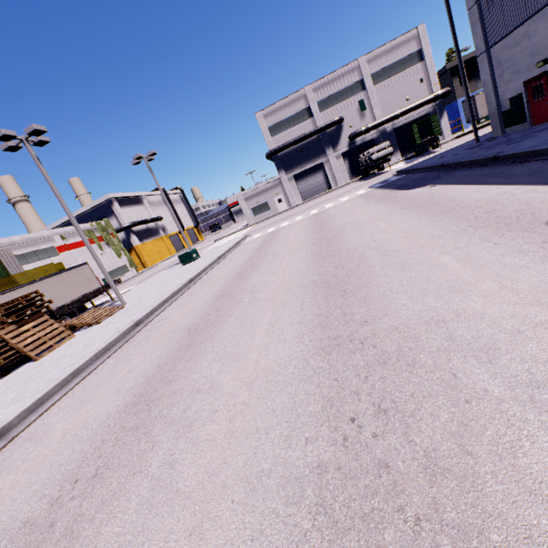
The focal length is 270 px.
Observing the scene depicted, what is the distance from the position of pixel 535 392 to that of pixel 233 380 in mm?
3559

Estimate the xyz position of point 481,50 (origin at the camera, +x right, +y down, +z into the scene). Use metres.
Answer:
(12.37, -13.29, 16.33)

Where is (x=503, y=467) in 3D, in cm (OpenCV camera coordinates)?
(159, 134, 191)

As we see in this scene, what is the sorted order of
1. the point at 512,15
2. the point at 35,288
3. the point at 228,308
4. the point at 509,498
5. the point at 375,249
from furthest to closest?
the point at 35,288 > the point at 512,15 > the point at 228,308 > the point at 375,249 > the point at 509,498

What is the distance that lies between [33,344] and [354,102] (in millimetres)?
45463

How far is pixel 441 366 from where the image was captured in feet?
9.57

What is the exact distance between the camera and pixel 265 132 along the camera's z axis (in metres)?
42.4

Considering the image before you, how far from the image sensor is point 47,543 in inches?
114

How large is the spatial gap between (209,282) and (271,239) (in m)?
6.85

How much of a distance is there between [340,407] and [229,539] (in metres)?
1.49

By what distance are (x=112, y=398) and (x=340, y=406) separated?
16.0 feet

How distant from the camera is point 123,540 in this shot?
8.43 feet

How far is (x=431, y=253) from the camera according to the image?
5.74 m

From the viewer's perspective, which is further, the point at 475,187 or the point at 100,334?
the point at 100,334

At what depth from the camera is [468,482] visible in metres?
1.90

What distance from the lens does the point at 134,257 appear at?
5706 centimetres

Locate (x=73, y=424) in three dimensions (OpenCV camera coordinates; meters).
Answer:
(-3.83, 2.87, 5.23)

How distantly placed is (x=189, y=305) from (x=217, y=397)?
685 cm

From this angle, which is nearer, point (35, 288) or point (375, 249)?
point (375, 249)

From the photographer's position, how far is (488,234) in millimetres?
5441

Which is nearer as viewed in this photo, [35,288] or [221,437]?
[221,437]

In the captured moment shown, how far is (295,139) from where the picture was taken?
41.4m

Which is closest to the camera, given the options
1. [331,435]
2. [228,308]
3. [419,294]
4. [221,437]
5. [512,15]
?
[331,435]
